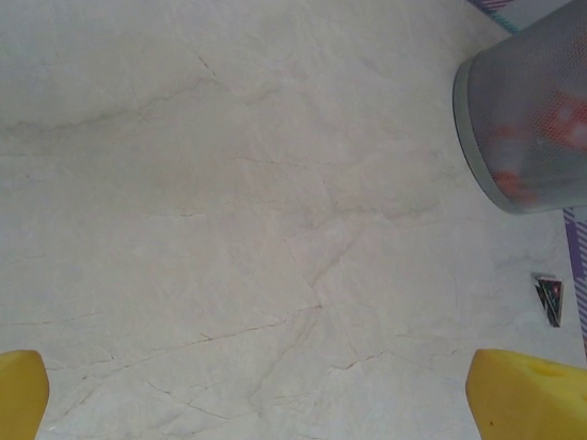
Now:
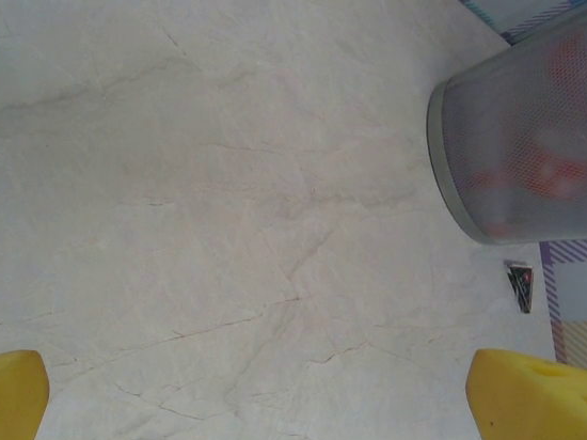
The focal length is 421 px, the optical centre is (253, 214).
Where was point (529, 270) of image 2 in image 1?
[559, 283]
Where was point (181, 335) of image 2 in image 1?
[209, 338]
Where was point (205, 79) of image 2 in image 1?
[233, 97]
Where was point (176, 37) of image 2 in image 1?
[207, 59]
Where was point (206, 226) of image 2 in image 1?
[233, 236]
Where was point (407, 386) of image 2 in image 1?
[429, 395]
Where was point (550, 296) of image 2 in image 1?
[582, 310]
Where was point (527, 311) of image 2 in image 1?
[557, 325]
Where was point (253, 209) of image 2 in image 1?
[278, 220]
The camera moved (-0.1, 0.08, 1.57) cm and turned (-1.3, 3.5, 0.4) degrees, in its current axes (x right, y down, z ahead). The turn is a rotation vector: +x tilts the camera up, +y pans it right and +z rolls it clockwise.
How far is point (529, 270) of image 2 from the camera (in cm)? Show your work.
Match in image 1: (559, 283)
Lens distortion: small
Without the rotation = (559, 283) rotated by (1.3, -3.5, -0.4) degrees = (521, 269)
Disparity in x = 521 - 529 = -8 px, too small to triangulate
Depth by eye ≈ 54.7 cm
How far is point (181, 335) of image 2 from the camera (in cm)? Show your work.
Match in image 1: (209, 338)
Lens distortion: small
Without the rotation = (209, 338) rotated by (1.3, -3.5, -0.4) degrees = (184, 329)
Disparity in y = 329 - 335 = -6 px, too small to triangulate
Depth by eye ≈ 24.8 cm
